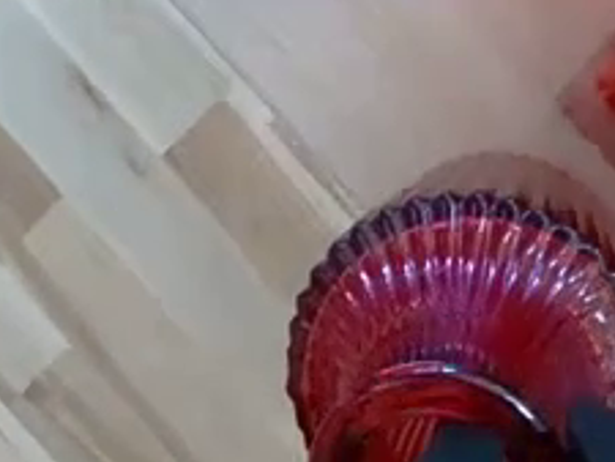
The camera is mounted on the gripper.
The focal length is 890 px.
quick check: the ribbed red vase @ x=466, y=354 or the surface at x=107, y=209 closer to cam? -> the ribbed red vase @ x=466, y=354
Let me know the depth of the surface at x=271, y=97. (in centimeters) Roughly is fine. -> about 24 cm
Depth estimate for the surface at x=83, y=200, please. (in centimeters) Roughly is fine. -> about 41 cm
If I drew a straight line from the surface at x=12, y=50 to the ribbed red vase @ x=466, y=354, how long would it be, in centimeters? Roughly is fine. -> about 36 cm
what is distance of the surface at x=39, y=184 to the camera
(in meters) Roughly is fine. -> about 0.42 m
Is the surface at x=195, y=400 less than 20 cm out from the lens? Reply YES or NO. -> NO
